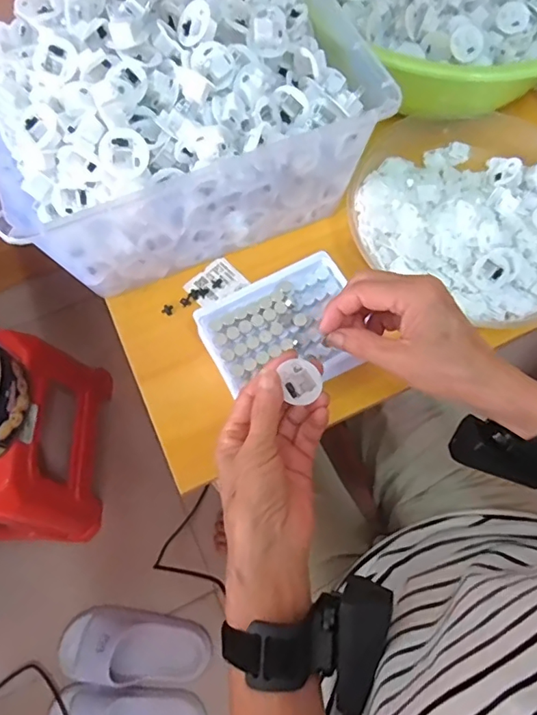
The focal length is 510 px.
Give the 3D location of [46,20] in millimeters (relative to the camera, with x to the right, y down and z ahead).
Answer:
(-165, -252, 380)

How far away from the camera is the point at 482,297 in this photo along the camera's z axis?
458mm

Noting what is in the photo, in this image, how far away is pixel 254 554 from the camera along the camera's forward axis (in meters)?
0.299

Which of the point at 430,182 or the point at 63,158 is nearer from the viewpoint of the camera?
the point at 63,158

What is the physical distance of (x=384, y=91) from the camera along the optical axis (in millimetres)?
377

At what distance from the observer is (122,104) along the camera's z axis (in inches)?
14.46

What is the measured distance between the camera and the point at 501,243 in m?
0.467

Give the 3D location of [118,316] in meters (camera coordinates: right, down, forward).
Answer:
(-0.138, -0.038, 0.472)

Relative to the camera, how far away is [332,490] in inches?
19.63

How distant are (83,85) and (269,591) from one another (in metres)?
0.371

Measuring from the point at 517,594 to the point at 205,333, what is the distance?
0.929ft

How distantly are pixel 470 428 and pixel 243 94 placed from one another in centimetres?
29.8

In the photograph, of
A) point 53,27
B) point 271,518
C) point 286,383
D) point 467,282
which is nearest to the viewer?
point 271,518

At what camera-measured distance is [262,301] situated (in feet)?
1.415

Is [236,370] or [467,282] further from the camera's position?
[467,282]

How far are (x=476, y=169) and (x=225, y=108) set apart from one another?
29.0cm

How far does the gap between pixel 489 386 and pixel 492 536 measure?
153mm

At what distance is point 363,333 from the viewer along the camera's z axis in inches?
13.41

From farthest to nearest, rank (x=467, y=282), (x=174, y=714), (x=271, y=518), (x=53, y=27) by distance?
(x=174, y=714) → (x=467, y=282) → (x=53, y=27) → (x=271, y=518)

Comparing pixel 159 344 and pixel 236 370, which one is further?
pixel 159 344

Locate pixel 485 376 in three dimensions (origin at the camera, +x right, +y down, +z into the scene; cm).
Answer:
(13.3, 1.1, 31.3)

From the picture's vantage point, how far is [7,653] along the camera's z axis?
91.2 centimetres

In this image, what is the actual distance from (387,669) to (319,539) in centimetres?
17.9
